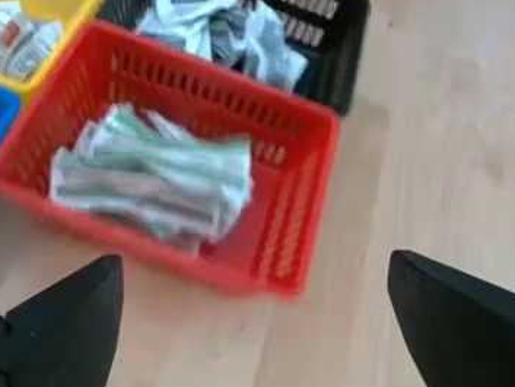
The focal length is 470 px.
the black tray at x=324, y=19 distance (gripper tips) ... 275 mm.
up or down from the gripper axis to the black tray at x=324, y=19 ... Up.
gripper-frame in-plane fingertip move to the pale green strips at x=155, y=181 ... Left by 38 mm, down by 26 mm.
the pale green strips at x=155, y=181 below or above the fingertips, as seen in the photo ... Above.
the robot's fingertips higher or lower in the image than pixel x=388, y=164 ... Lower.
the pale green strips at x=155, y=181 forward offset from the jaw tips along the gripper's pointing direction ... 133 mm.
